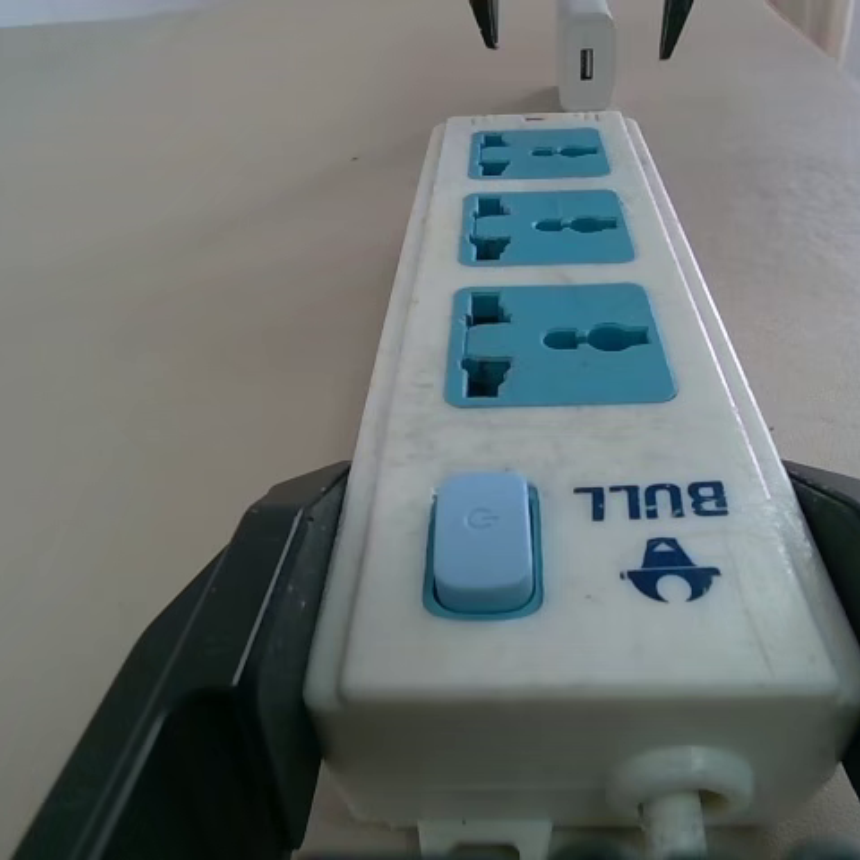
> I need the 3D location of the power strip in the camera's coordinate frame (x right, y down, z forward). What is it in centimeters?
0.9, 1.9, 7.0
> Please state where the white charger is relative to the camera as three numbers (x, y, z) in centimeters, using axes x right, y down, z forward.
3.7, -15.5, 28.0
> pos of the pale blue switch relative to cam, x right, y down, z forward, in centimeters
-0.1, 1.2, 7.4
